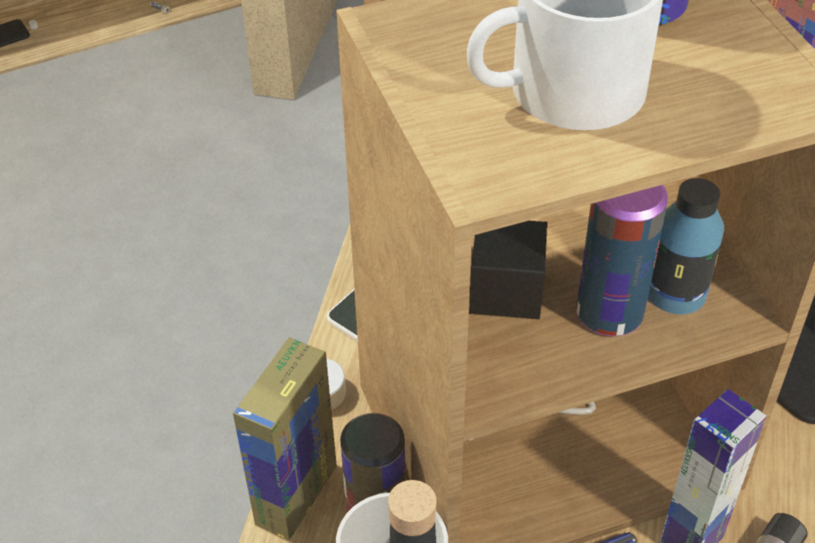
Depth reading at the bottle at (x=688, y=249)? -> 89.8 centimeters
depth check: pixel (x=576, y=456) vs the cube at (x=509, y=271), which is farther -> Pixel (x=576, y=456)
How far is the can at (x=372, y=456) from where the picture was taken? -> 97.4 centimeters
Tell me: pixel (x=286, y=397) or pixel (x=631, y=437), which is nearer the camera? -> Pixel (x=286, y=397)
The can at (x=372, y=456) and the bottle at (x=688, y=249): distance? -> 30.0 centimeters
